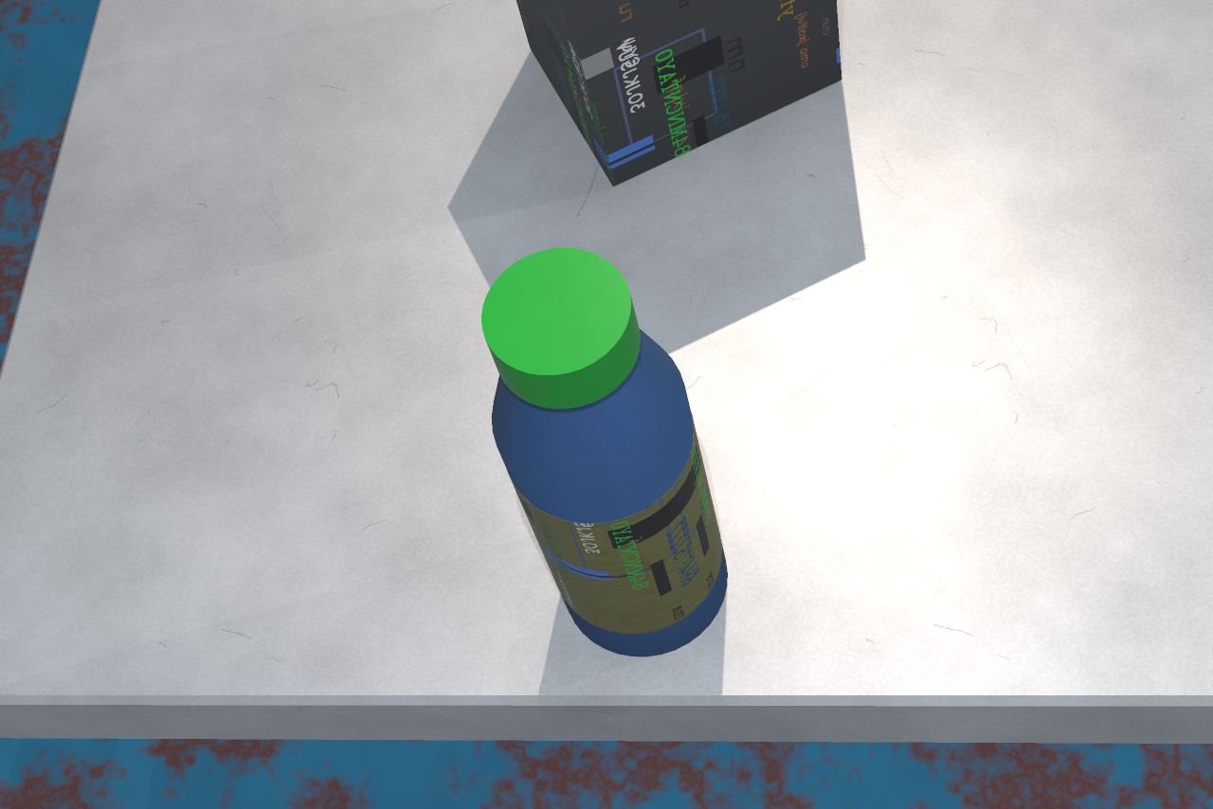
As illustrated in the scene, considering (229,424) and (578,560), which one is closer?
(578,560)

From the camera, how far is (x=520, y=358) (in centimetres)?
34.6

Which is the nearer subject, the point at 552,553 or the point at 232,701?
the point at 552,553

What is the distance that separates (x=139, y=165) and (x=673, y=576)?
0.24 m

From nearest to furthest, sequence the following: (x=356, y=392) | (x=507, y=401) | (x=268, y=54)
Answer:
(x=507, y=401)
(x=356, y=392)
(x=268, y=54)

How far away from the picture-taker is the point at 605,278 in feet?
1.16

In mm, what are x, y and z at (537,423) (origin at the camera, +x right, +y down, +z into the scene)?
(-14, 4, 363)

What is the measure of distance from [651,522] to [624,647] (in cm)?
6.5

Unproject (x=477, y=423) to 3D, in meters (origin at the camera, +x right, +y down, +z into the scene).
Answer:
(-0.036, 0.005, 0.491)

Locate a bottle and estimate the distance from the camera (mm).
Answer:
[603, 454], 366 mm

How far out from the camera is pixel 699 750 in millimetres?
1214

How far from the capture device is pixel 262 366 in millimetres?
512

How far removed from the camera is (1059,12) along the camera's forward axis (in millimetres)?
531

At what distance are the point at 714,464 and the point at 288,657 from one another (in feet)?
0.40

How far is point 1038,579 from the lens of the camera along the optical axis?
44.2cm

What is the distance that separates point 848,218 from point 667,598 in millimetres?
140

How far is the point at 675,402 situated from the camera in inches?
14.78

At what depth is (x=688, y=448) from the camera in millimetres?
386
